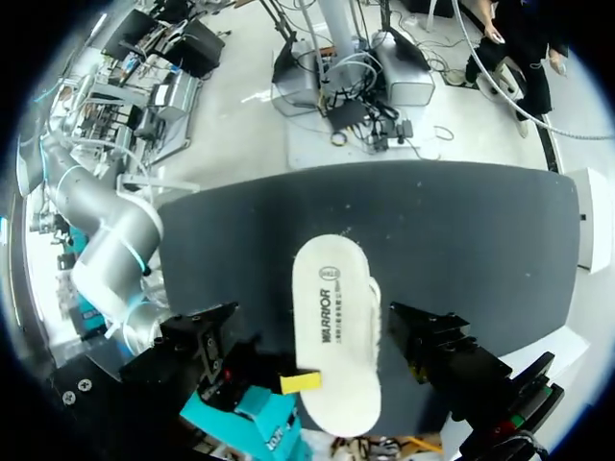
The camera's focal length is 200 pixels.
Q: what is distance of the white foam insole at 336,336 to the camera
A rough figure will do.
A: The distance from the camera to the white foam insole at 336,336 is 16 cm.
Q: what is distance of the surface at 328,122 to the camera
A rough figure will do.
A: The distance from the camera to the surface at 328,122 is 95 cm.
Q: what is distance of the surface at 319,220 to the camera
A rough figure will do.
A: The distance from the camera to the surface at 319,220 is 34 cm.
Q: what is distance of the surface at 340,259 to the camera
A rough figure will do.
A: The distance from the camera to the surface at 340,259 is 16 cm.
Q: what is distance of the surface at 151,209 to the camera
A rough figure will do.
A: The distance from the camera to the surface at 151,209 is 23 cm.
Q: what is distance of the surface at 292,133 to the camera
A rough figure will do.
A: The distance from the camera to the surface at 292,133 is 102 cm.
